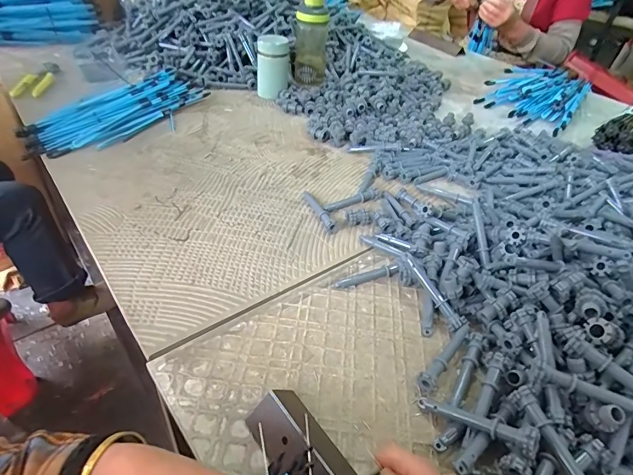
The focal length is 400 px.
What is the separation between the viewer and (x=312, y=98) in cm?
83.5

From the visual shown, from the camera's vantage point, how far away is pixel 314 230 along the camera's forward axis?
54.5 cm

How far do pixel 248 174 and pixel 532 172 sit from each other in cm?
45.9

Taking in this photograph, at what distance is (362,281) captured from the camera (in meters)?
0.474

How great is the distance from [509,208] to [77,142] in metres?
0.661

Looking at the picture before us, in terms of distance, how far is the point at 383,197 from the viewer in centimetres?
61.5

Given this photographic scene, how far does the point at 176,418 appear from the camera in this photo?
337 millimetres

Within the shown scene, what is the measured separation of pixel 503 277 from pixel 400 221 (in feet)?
0.496

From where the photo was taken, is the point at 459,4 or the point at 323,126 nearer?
the point at 323,126

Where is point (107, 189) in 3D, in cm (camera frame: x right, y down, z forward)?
(-29.3, -6.7, 56.7)

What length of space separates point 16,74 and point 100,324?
0.739m

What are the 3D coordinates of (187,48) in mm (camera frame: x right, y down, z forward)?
(-291, -426, 911)

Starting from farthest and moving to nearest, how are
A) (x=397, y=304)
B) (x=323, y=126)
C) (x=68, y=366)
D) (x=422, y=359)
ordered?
1. (x=68, y=366)
2. (x=323, y=126)
3. (x=397, y=304)
4. (x=422, y=359)

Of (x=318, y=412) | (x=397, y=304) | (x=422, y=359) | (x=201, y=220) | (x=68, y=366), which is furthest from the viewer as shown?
(x=68, y=366)

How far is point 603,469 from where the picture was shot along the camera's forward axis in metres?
0.314

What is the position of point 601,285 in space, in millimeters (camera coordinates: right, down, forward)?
(296, 50, 419)

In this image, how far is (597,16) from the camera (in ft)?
6.464

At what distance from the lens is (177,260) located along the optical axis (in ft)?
1.560

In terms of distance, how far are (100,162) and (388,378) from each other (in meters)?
0.524

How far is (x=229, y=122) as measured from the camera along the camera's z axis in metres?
0.758

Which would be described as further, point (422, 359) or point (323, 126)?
point (323, 126)

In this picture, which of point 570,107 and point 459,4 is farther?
point 459,4

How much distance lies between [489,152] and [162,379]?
0.630m
